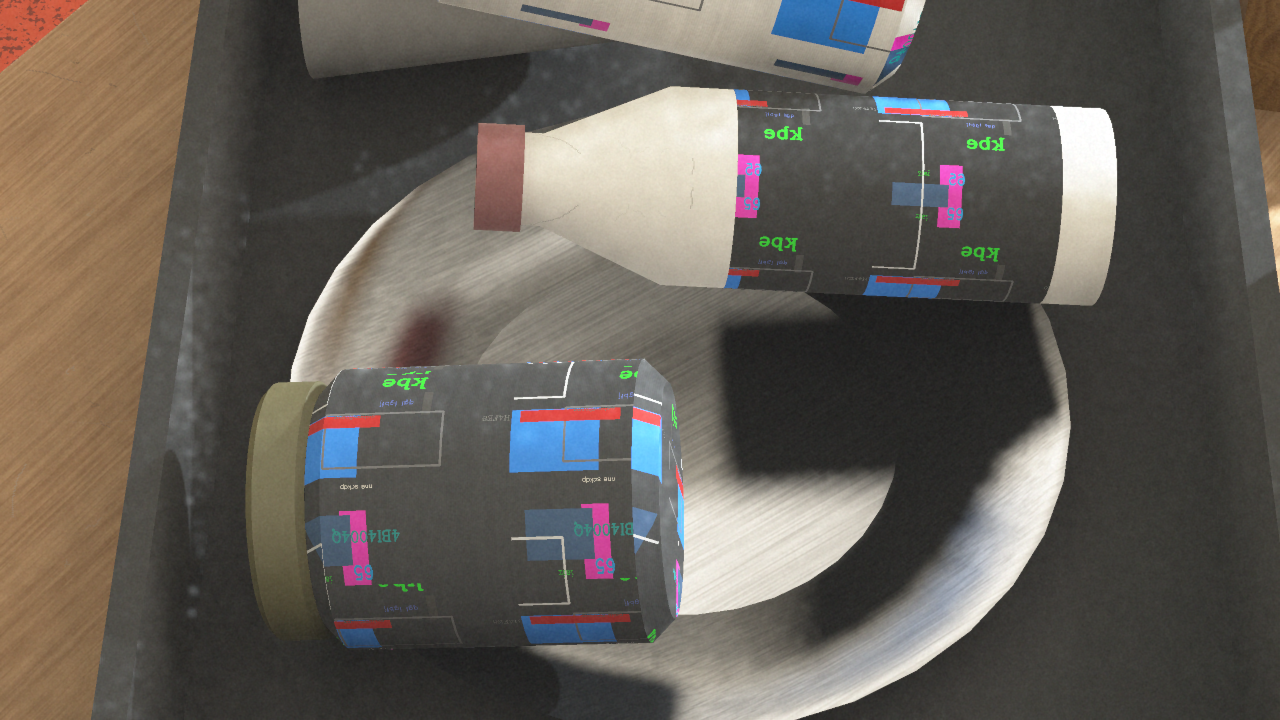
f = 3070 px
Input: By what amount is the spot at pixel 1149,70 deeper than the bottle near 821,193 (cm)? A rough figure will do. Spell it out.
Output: Thirteen centimetres.
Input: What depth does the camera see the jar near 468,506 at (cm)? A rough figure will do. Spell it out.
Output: Seventy-six centimetres.
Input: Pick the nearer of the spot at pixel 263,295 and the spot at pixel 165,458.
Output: The spot at pixel 165,458.
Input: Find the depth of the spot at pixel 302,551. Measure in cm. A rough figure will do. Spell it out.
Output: Seventy-seven centimetres.
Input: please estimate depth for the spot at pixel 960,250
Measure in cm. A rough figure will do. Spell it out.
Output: Eighty-five centimetres.
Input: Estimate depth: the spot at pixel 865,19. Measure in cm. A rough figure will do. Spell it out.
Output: Eighty-five centimetres.
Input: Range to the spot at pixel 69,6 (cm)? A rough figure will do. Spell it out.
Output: Two hundred fifteen centimetres.
